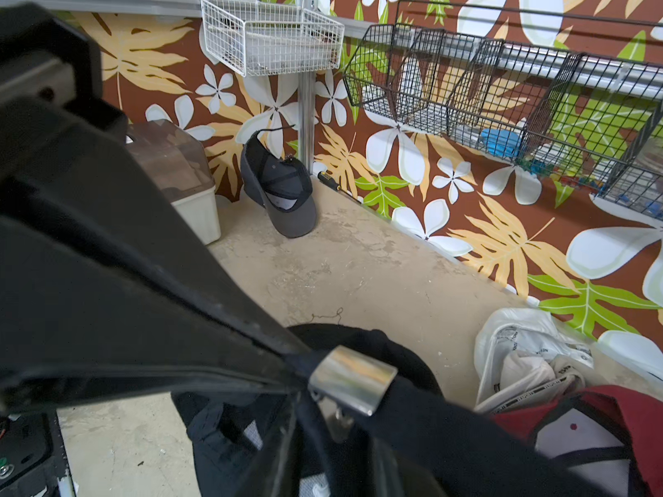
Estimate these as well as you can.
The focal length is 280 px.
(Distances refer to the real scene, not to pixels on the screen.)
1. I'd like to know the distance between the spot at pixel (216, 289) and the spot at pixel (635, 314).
~28.0 inches
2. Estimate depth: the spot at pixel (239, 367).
2.8 inches from the camera.
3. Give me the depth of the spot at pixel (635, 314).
19.2 inches from the camera.
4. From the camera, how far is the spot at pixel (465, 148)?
23.1 inches.
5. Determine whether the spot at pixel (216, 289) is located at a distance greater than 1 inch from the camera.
Yep
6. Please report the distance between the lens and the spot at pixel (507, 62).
Looks like 17.9 inches.
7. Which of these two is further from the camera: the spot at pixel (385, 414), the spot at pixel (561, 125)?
It's the spot at pixel (561, 125).
